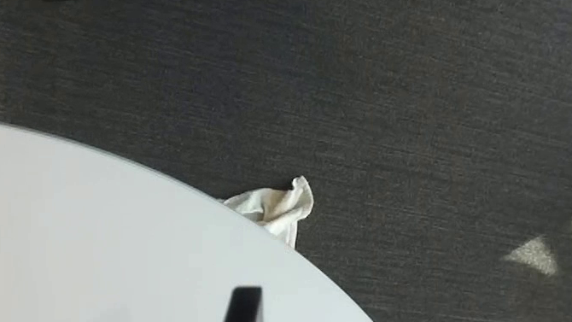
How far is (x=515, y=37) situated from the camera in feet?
4.307

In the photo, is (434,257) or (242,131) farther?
(434,257)

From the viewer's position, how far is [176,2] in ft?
3.684

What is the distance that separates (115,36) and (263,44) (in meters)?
0.257

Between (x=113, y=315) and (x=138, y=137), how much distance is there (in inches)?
29.16

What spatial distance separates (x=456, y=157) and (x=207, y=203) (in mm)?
982

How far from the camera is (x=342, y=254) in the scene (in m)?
1.292

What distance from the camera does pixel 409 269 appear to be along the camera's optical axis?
134.1 centimetres

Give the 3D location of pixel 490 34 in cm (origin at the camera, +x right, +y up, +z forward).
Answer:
(41.9, 25.7, 129.7)

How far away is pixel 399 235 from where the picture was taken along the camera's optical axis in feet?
4.333

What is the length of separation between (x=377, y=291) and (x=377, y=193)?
8.65 inches

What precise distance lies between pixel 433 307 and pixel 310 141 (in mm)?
488

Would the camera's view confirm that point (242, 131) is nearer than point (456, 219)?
Yes

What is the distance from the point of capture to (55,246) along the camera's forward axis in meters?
0.414

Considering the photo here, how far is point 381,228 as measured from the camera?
51.36 inches

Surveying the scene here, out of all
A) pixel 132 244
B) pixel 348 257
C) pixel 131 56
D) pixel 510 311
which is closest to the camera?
pixel 132 244

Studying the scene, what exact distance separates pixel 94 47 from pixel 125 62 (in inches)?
2.18

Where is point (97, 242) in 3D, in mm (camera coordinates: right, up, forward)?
(-125, -55, 421)

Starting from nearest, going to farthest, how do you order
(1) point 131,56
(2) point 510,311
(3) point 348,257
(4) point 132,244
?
(4) point 132,244 < (1) point 131,56 < (3) point 348,257 < (2) point 510,311

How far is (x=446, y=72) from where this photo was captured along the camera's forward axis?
1.285m

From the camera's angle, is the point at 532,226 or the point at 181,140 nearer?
the point at 181,140

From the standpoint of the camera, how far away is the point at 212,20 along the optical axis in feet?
3.750

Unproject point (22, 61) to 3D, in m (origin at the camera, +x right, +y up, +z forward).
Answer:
(-0.432, 0.162, 1.074)
